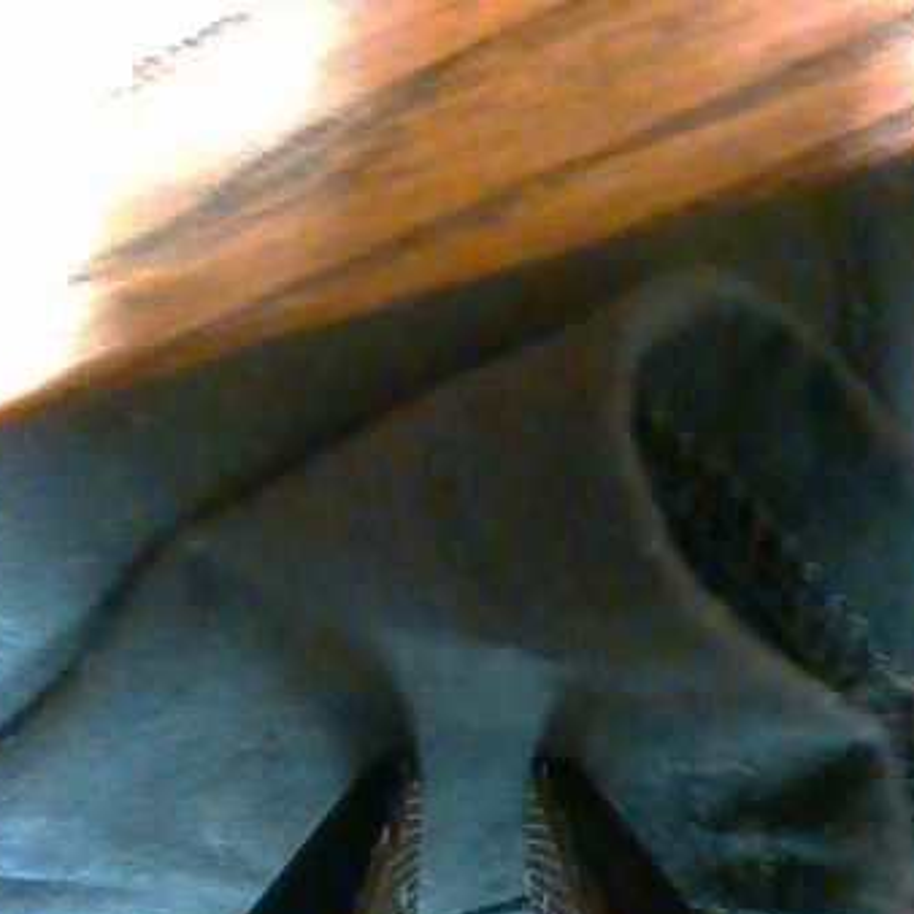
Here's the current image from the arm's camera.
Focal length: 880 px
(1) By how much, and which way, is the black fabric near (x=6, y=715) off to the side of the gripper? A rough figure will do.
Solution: It's 5 centimeters left.
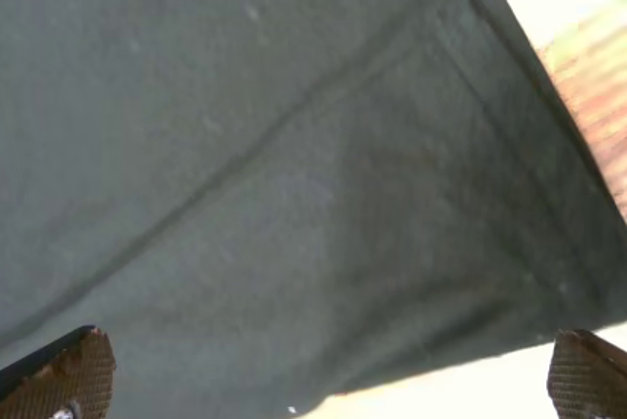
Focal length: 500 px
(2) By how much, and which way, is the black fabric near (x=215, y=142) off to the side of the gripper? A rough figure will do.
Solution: It's 5 centimeters left.
